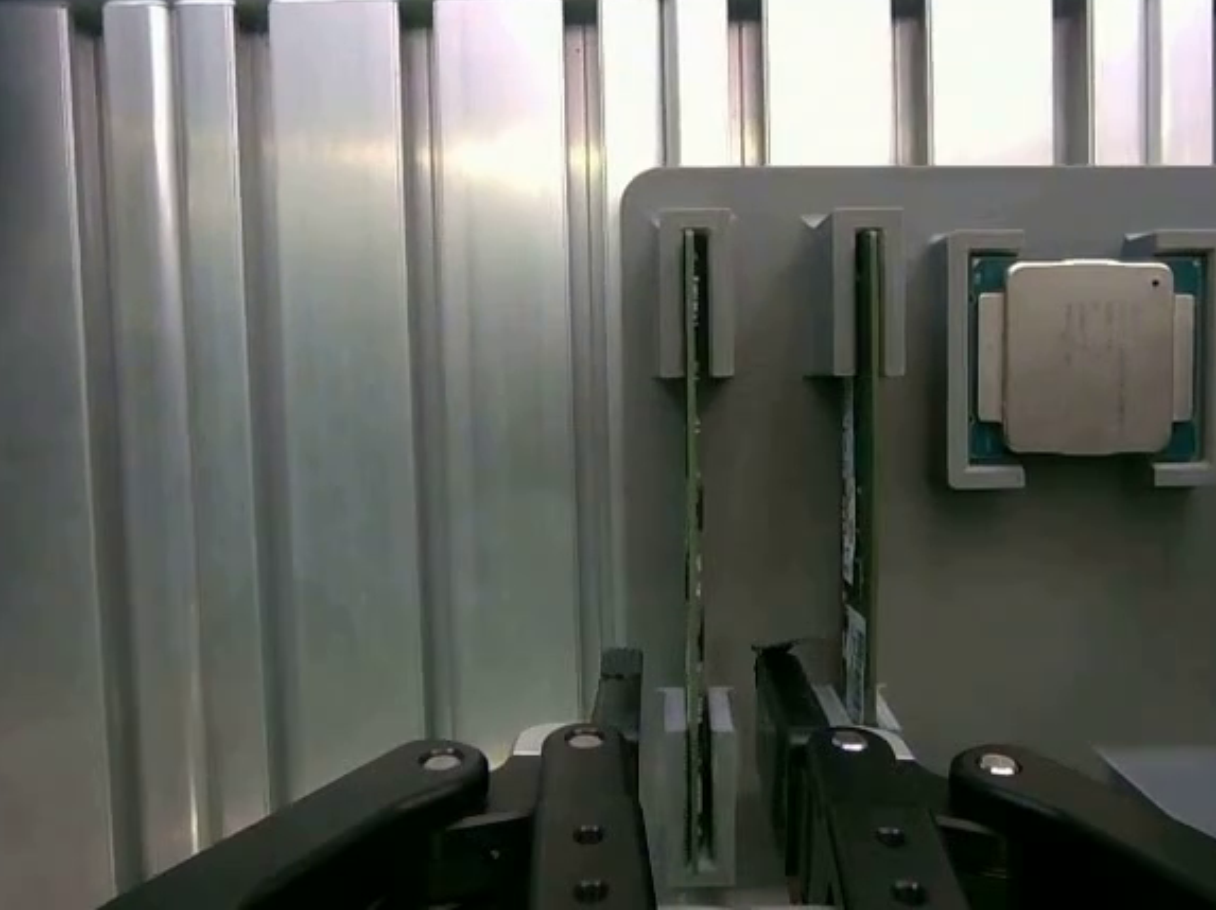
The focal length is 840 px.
Operator: Does the square silver processor chip @ (1085,357) fit in 50 mm of space side to side? (yes/no)
Robot: yes
Operator: What's the z-distance of the square silver processor chip @ (1085,357) from the camera?
Robot: roughly 184 mm
Operator: How far away from the viewer does the grey holder @ (985,474) sit?
Robot: roughly 187 mm
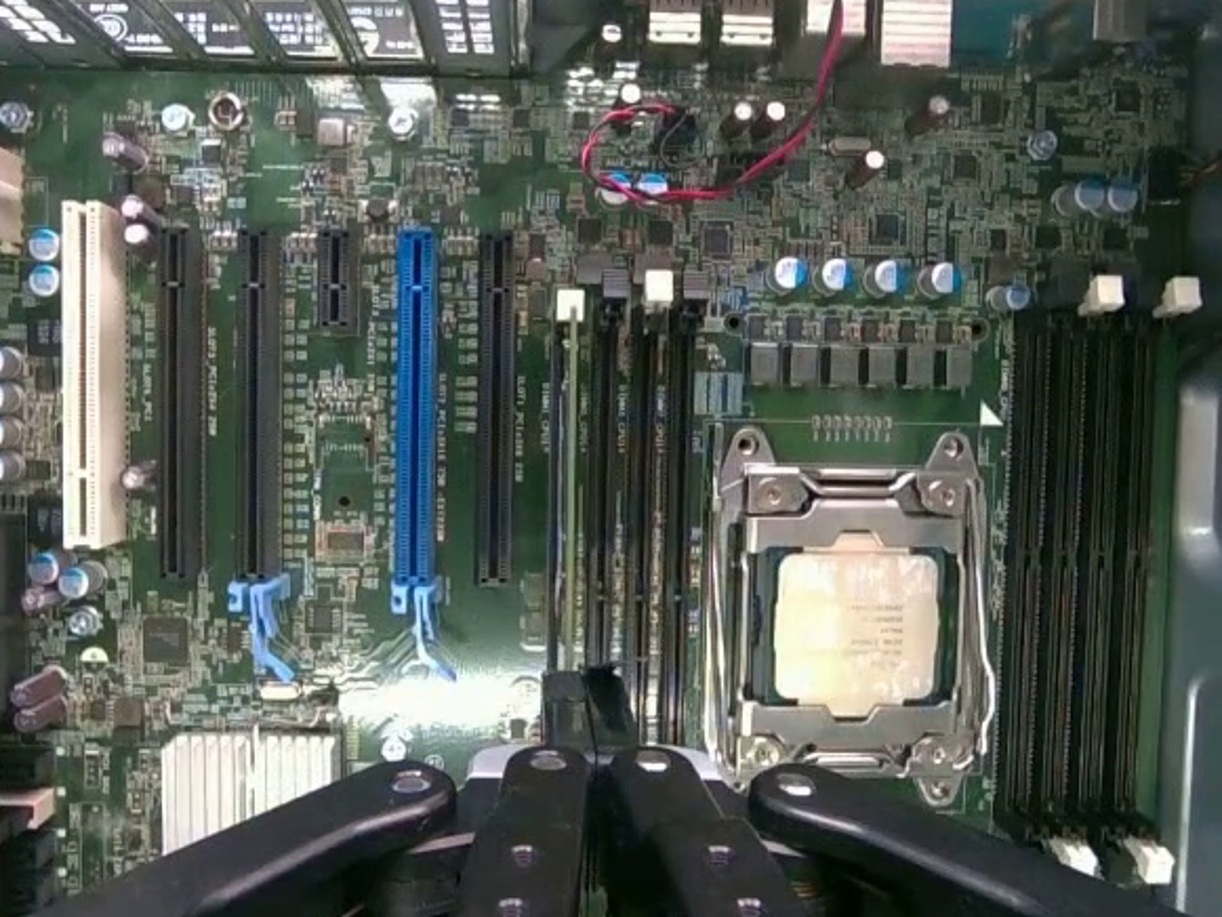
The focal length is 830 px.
Operator: Does the silver processor @ (857,627) fit in 59 mm of space side to side? (yes/no)
Robot: yes
Operator: What's the z-distance of the green circuit board @ (888,215) from the camera?
Robot: roughly 219 mm
Operator: How far away from the viewer does the ram @ (573,491) sit?
Robot: roughly 218 mm
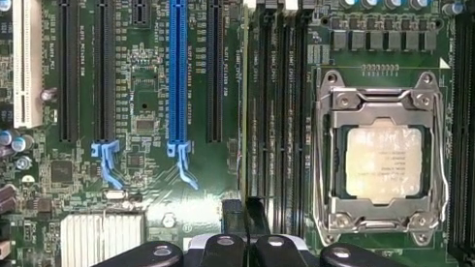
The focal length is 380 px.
Operator: Does the processor @ (385,162) fit in 80 mm of space side to side? (yes/no)
Robot: yes
Operator: What's the z-distance of the ram @ (244,106) from the camera?
Robot: roughly 213 mm
Operator: How far away from the viewer does the processor @ (385,162) sit?
Robot: roughly 215 mm
